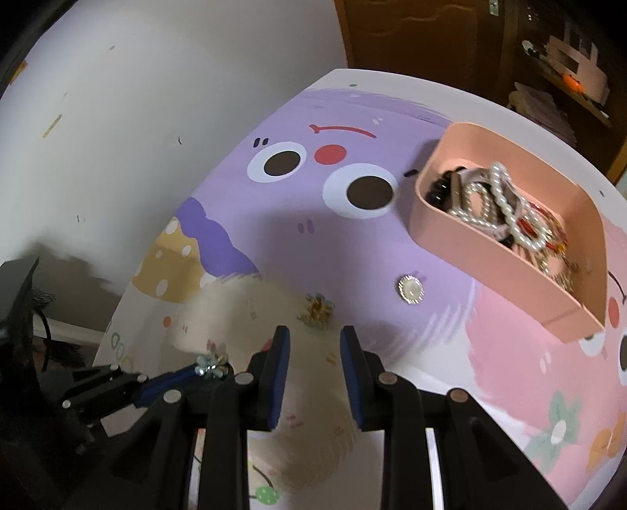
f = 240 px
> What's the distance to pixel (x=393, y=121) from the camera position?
Around 23.2 cm
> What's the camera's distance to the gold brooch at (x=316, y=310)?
Around 14.8 cm
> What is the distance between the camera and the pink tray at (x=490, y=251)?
Around 11.5 cm
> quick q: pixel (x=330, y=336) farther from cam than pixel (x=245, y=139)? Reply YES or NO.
NO
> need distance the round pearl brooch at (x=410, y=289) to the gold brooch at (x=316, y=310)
Around 6.5 cm
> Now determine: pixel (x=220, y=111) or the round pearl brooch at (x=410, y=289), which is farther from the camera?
Pixel (x=220, y=111)
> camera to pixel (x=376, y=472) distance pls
Around 10.7 cm
